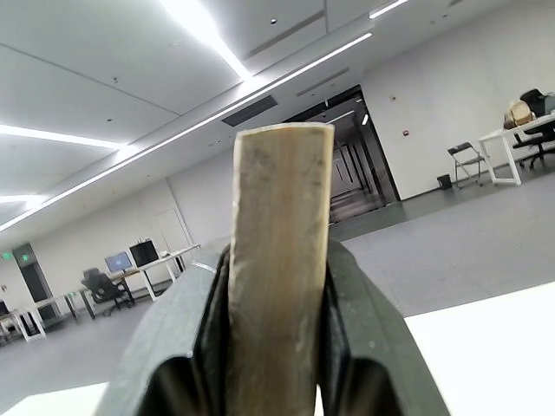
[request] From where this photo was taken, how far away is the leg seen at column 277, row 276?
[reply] Roughly 0.063 m.
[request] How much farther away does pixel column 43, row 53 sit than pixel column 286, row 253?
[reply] Roughly 1.709 m.
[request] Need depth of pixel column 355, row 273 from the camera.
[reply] Roughly 0.066 m.
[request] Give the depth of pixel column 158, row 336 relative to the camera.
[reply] Roughly 0.054 m.
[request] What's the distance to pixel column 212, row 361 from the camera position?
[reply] Roughly 0.056 m.
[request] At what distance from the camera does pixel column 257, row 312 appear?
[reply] Roughly 0.063 m.
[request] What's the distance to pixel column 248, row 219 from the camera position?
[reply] Roughly 0.064 m.
